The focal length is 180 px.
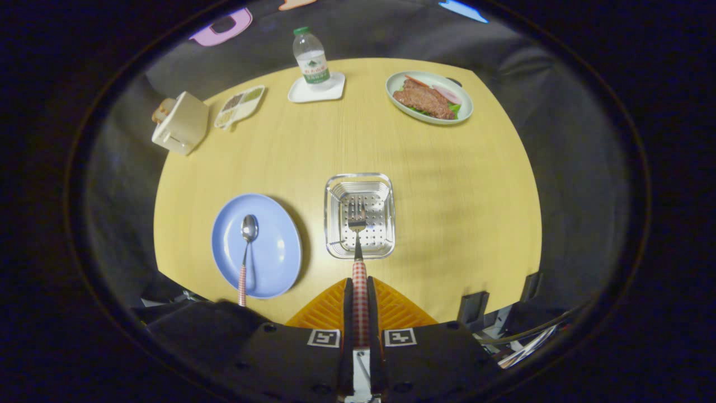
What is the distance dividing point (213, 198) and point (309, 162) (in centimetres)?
26.5

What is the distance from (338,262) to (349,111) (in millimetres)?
341

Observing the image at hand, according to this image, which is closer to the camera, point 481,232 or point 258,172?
point 481,232

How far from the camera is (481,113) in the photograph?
0.320 meters

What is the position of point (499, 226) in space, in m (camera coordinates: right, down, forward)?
(0.264, 0.040, 0.278)

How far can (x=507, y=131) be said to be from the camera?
31.0 cm

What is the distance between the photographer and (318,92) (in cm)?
34.7

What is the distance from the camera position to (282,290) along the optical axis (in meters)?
0.260

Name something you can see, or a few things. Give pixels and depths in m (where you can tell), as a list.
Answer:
- water bottle (311, 59)
- blue plate (274, 246): 0.296 m
- divided snack tray (239, 106): 0.350 m
- spoon (246, 246): 0.296 m
- fork (358, 235)
- white toaster (180, 123)

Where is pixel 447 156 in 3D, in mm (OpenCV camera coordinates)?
(162, -114, 306)

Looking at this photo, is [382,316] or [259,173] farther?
[259,173]

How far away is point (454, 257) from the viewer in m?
0.276

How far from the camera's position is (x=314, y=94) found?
34.7cm

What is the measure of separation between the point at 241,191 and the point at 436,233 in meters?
0.391

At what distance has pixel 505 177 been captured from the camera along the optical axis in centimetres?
29.3

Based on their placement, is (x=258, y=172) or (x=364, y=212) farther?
(x=258, y=172)

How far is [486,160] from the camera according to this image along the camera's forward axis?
301 mm

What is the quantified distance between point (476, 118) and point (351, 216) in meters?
0.387
